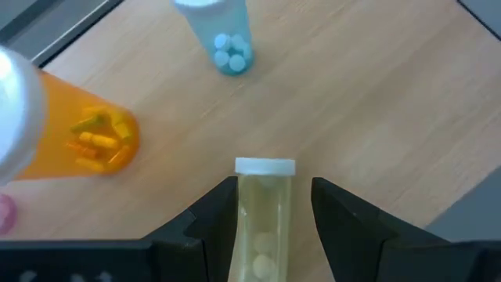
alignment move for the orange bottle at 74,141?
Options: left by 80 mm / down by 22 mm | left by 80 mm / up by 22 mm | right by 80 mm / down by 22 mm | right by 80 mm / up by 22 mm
left by 80 mm / up by 22 mm
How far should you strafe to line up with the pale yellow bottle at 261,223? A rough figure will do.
left by 6 mm
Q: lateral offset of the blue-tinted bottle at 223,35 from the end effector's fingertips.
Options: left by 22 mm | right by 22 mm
left by 22 mm
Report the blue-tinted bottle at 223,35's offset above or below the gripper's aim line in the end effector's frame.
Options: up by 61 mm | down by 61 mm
up by 61 mm
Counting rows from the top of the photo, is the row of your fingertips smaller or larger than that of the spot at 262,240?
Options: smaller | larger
smaller
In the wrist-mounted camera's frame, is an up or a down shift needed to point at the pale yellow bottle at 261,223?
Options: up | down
down
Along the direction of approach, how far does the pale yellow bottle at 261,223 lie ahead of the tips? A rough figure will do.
6 mm
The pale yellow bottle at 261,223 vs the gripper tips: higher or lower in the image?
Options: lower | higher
lower
